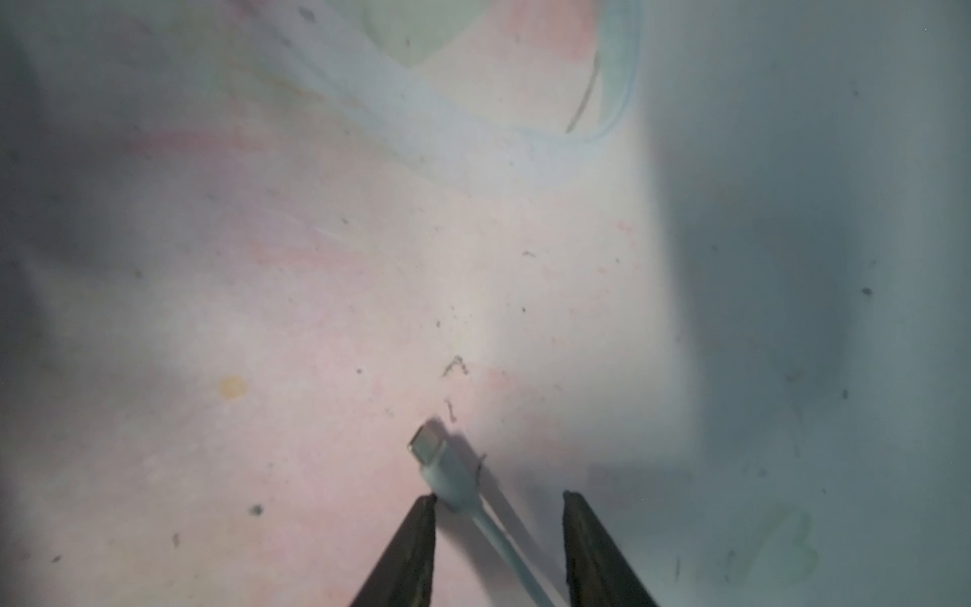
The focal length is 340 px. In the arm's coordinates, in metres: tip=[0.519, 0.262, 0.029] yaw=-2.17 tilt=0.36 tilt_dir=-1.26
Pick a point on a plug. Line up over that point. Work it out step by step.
Plug: pixel (428, 446)
Going straight down, the gripper lands at: (486, 489)
Gap right in the image: about -0.017 m
Gap up in the image: about 0.015 m
Image right, in the arm's axes = (cos(yaw), sin(yaw)) = (cos(-2.17), sin(-2.17)) = (-0.564, -0.826)
Image up, in the arm's axes = (-sin(yaw), cos(yaw)) = (0.826, -0.564)
Move = gap right * image right + gap up * image up = -0.017 * (-0.564, -0.826) + 0.015 * (0.826, -0.564) = (0.022, 0.006) m
Target = tip + move = (0.519, 0.262) + (0.022, 0.006) = (0.541, 0.268) m
Length of the move = sqrt(0.022^2 + 0.006^2) = 0.023 m
Lined up to begin with (within 0.02 m)? 0.023 >= 0.02, so no
